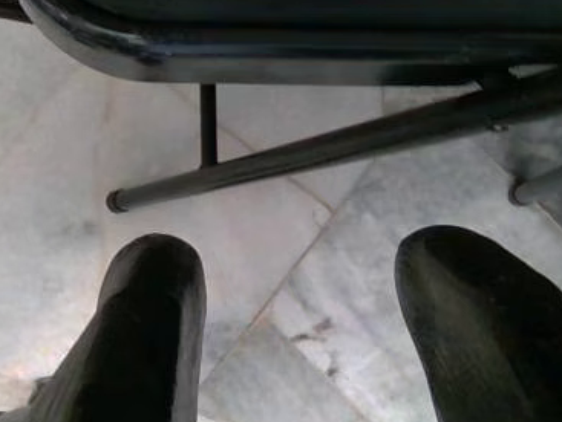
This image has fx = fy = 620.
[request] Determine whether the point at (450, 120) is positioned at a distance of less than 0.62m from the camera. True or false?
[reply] true
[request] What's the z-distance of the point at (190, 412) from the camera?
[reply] Somewhere near 78mm.
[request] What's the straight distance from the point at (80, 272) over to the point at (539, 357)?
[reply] approx 618mm
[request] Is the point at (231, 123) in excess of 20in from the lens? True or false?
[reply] true
